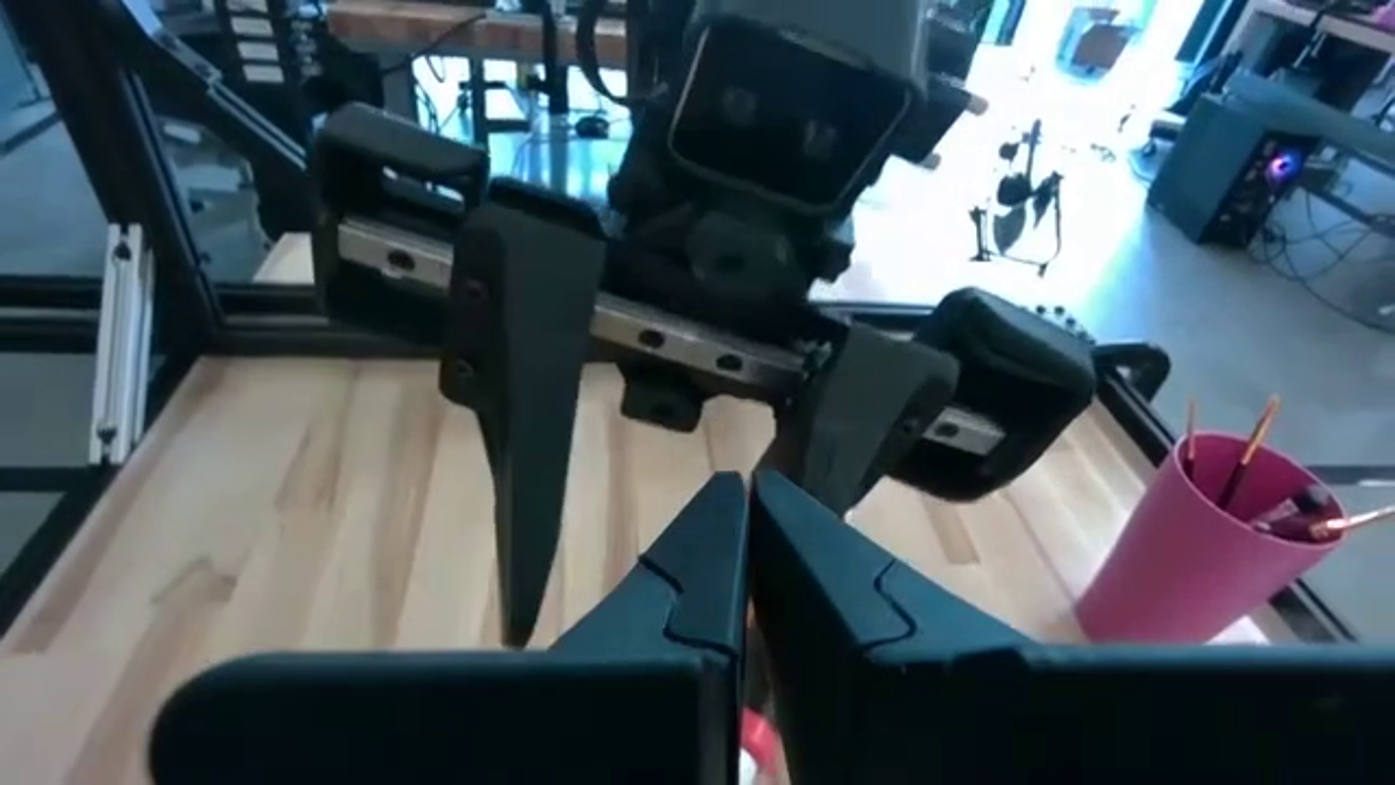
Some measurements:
From the lens, the magenta plastic cup is about 0.337m away.
The real-world width of the magenta plastic cup is close to 0.079m.
The longest side of the magenta plastic cup is approximately 0.143m.
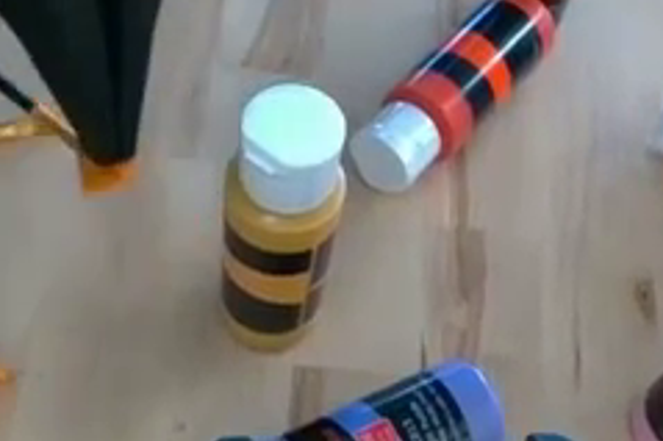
From the lens, the mustard bottle is about 0.245m away.
The real-world width of the mustard bottle is close to 0.032m.
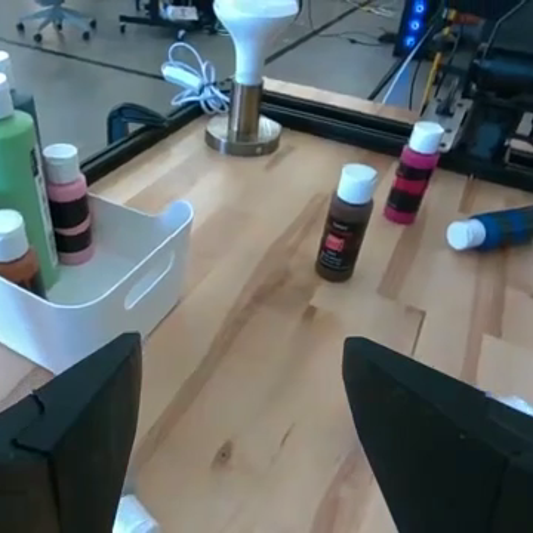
From the lens, the pink bottle at pixel (413, 175) is about 0.461m away.
The real-world width of the brown bottle at pixel (347, 222) is close to 0.032m.
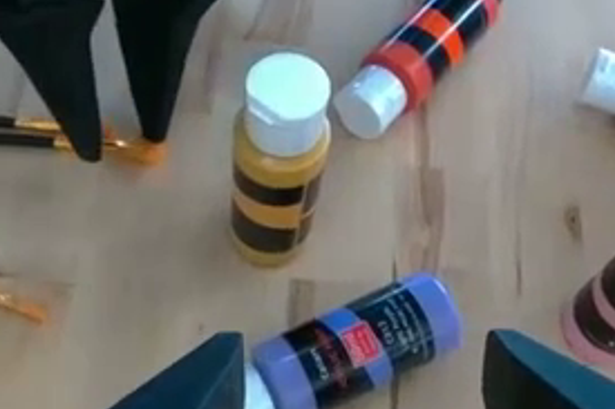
From the lens, the yellow bottle is about 0.244m away.
The real-world width of the yellow bottle is close to 0.031m.
